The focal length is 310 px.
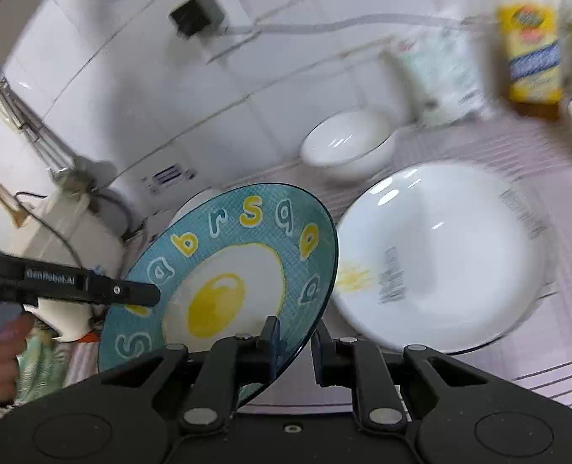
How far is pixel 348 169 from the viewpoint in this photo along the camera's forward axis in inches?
13.84

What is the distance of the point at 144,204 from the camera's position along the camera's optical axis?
65.6 centimetres

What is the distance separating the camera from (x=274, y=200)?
223 millimetres

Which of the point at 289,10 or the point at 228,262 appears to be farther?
the point at 289,10

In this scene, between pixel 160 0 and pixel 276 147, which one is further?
pixel 276 147

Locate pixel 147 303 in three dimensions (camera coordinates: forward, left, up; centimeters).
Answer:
(21.6, 10.6, -5.4)

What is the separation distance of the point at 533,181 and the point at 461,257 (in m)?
0.147

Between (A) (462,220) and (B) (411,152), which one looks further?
(B) (411,152)

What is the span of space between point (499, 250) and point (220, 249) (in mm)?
235

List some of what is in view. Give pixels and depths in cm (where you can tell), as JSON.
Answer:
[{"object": "packet", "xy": [440, 78], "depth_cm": 32.4}, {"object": "cord", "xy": [62, 238]}, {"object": "sun drawing", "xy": [354, 279], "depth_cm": 27.3}]

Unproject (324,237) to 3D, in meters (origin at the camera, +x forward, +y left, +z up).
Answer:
(0.174, -0.022, -0.003)

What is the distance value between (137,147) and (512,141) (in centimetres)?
61.8

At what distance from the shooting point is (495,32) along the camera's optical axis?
11.35 inches

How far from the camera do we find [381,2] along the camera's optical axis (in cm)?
30.4

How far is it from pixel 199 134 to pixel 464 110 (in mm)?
419

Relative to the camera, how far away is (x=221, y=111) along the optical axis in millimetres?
468

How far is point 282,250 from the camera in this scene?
204mm

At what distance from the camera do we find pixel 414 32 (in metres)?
0.313
